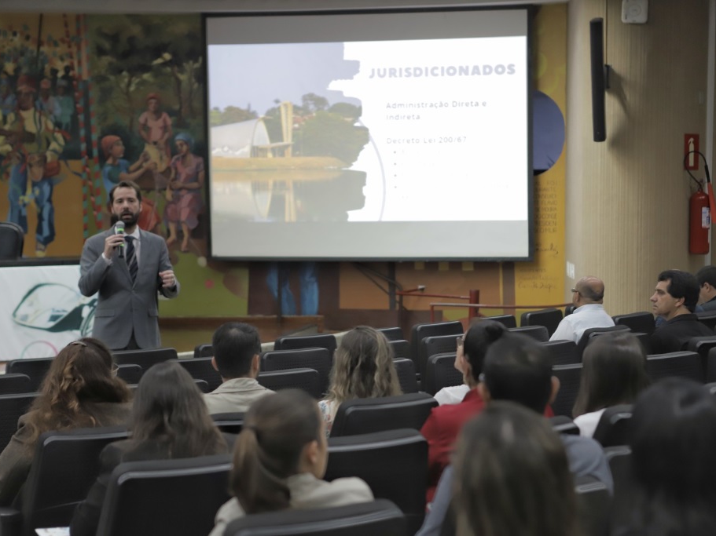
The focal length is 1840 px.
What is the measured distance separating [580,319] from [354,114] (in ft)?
26.7

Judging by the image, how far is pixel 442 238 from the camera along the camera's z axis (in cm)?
1894

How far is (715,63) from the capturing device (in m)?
17.8

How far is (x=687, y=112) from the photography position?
17201 mm

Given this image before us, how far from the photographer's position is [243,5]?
1883 cm

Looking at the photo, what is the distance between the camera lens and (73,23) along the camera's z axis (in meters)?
19.9

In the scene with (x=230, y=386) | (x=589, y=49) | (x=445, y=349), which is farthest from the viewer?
(x=589, y=49)

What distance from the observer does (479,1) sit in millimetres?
18045

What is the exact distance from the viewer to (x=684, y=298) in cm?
1041

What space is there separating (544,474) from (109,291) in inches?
332

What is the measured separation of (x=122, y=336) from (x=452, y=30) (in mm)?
8231

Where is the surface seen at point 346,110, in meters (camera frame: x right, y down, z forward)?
(-0.12, -1.64, 19.04)

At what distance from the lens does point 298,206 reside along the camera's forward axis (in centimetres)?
1943

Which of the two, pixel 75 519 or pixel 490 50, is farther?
pixel 490 50

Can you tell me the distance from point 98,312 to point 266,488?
7651 mm

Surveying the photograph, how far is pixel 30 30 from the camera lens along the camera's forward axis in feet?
65.0

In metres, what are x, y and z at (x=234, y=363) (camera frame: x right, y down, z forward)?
(-0.47, 0.37, 7.07)

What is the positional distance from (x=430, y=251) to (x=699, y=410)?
632 inches

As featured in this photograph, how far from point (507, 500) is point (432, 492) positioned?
2848 millimetres

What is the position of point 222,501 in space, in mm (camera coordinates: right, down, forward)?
(-344, 593, 4651)

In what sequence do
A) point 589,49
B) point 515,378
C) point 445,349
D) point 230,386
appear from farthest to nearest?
point 589,49
point 445,349
point 230,386
point 515,378

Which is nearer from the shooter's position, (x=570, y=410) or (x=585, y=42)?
(x=570, y=410)

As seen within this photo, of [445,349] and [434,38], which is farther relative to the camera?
[434,38]
